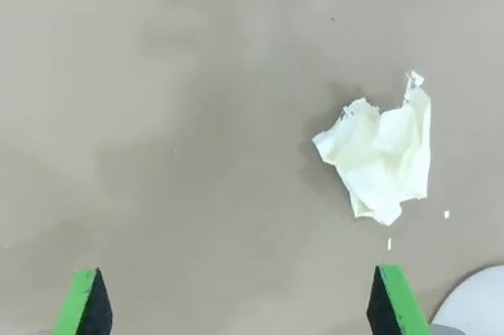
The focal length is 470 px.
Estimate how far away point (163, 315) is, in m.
0.304
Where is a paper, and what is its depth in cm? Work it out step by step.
Location: (378, 151)
Opposite edges: (343, 179), (430, 129)
Span in pixels = √((430 - 343)² + (179 - 129)²) = 100 px
Physical span ≈ 6.3 cm
Depth = focal length × physical span / span in pixels = 470 × 6.3 / 100 = 29.6 cm
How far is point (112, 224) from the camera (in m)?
0.283
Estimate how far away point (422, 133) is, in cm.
28.0
